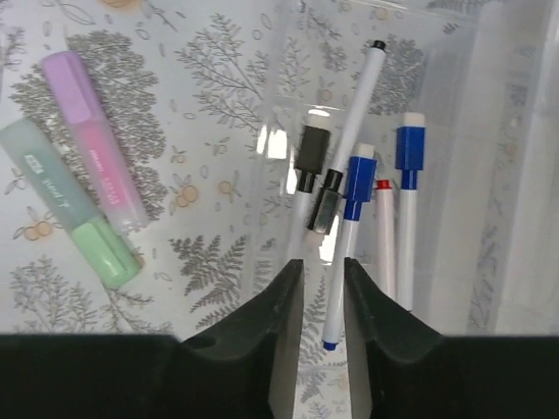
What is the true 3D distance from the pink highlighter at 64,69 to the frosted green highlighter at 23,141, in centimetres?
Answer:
Looks like 5.4 centimetres.
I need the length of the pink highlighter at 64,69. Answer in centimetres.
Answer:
close to 11.4 centimetres
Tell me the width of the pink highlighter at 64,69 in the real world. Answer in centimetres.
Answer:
That'd be about 2.2 centimetres.
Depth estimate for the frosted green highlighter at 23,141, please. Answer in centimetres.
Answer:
Roughly 25.0 centimetres from the viewpoint.
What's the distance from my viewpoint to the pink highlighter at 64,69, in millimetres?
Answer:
Looks like 240 millimetres.
